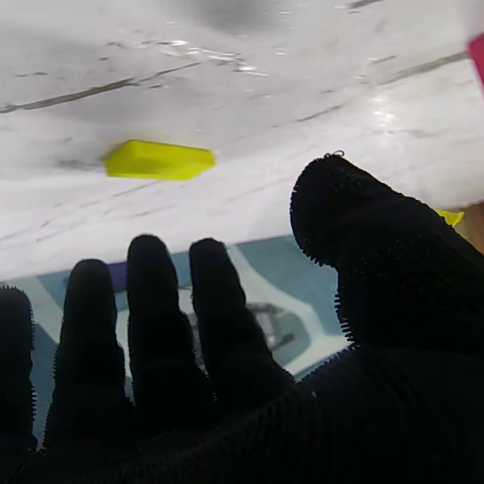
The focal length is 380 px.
Tell me how far into the scene the yellow domino sits, measured from the camera. Write numbers in words.
One hundred forty-five millimetres

Check the length of the yellow domino. Write numbers in words.
Forty-six millimetres

